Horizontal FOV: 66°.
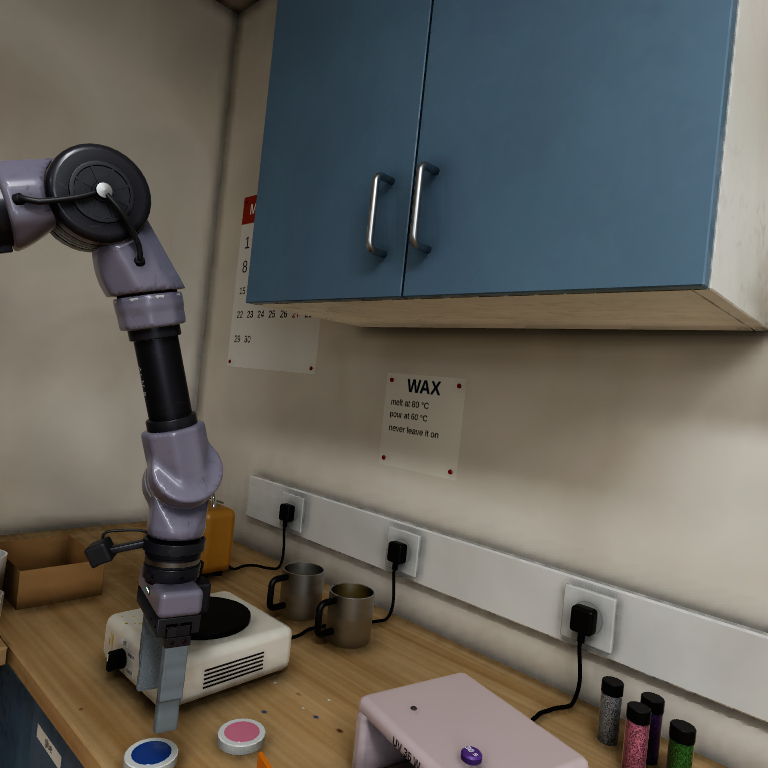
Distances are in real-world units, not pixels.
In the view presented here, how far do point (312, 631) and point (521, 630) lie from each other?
1.252 ft

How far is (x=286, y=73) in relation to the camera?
1.084m

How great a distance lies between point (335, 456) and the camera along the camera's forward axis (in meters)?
1.384

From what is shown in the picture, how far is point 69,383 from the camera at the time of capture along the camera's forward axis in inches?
61.32

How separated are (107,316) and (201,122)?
66.0 cm

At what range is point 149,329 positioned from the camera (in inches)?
25.09

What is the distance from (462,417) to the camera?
114.6 centimetres

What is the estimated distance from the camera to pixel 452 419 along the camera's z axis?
3.812 feet

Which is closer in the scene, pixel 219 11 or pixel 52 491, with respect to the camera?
pixel 52 491

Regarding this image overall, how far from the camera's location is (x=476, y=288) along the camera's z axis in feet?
2.495

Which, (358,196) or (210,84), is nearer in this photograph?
(358,196)

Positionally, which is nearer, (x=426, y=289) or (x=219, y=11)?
(x=426, y=289)

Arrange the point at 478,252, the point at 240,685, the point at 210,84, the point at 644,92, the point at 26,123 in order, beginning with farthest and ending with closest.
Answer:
1. the point at 210,84
2. the point at 26,123
3. the point at 240,685
4. the point at 478,252
5. the point at 644,92

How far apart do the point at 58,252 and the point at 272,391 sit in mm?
653

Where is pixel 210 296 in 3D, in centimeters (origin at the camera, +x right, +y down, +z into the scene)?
(-53.9, -27.2, 182.2)

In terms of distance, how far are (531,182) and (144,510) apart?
1.485 meters

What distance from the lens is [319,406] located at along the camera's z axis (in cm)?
143.6

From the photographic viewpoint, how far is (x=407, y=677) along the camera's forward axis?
95.8 centimetres

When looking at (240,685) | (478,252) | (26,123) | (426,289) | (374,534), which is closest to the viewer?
(478,252)

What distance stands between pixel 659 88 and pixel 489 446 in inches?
25.62

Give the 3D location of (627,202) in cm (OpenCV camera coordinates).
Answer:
(26.3, -19.6, 63.5)

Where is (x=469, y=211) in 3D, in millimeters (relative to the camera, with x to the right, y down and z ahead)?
(113, -228, 777)

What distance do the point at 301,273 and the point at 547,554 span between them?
641mm
